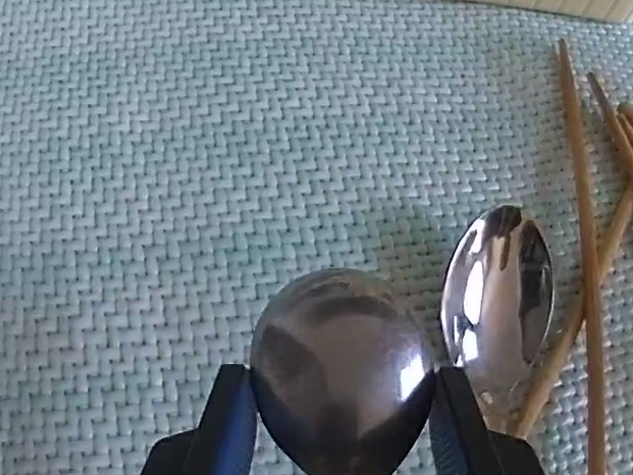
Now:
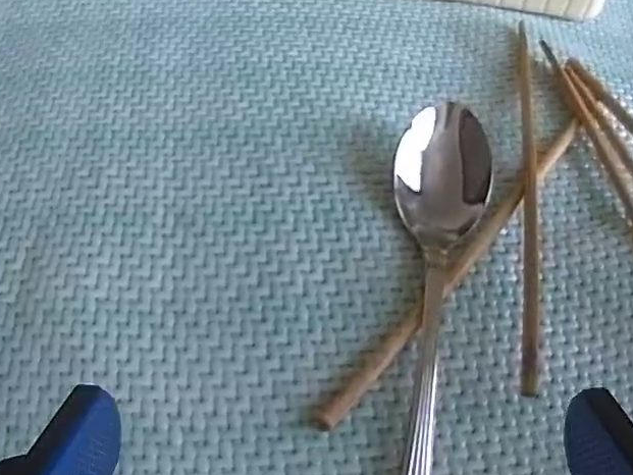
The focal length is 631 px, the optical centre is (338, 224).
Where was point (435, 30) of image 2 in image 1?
[462, 50]
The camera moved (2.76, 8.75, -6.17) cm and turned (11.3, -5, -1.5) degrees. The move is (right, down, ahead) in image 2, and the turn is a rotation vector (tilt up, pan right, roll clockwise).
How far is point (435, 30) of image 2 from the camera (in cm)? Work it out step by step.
In image 1: (462, 50)
Lens distortion: too large to triangulate
Depth by eye ≈ 34.3 cm
